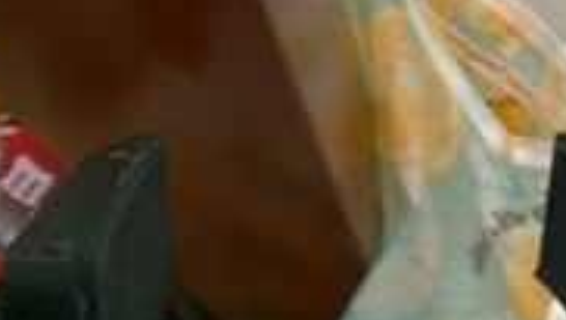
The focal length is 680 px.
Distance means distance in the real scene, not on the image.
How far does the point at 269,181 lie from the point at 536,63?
0.12 meters

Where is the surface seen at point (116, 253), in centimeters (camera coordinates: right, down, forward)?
(-1.9, 1.1, 7.7)

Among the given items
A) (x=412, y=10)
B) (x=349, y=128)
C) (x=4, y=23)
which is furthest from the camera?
(x=412, y=10)

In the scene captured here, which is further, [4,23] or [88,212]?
[4,23]

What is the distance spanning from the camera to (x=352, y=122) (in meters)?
0.15

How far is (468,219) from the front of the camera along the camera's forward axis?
17.3cm

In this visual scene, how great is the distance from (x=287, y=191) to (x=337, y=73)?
0.03 m

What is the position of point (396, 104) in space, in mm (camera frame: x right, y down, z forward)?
(28, -14, 166)

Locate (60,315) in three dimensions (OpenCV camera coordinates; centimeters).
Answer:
(-2.3, 1.6, 7.0)

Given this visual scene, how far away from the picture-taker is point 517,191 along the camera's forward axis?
184mm

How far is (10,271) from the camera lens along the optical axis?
0.07 metres

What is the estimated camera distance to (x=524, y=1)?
0.28m

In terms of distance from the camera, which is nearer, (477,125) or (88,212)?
(88,212)

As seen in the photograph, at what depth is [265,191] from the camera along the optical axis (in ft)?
0.43

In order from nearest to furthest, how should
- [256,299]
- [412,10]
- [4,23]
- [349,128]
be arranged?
[4,23]
[349,128]
[256,299]
[412,10]

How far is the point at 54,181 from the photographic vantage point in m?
0.17

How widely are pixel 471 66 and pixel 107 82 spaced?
152 mm

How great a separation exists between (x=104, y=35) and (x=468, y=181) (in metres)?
0.11

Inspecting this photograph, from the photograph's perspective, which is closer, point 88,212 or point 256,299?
point 88,212

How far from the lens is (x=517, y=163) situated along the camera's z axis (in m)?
0.18

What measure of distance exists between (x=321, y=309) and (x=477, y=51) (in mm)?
108

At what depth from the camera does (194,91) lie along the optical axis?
0.359 feet
